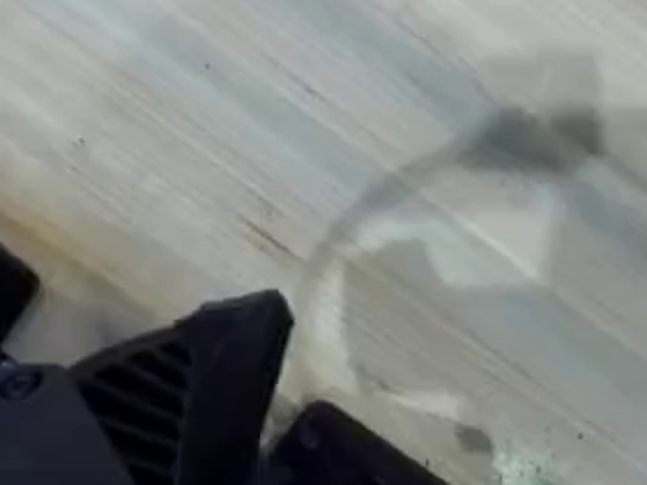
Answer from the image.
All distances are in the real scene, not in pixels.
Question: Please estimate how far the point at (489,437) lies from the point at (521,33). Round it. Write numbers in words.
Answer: Seven inches

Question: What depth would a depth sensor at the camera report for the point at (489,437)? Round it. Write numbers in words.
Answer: Fourteen inches

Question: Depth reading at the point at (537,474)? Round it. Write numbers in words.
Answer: Fourteen inches

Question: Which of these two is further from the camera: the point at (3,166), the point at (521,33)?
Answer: The point at (3,166)

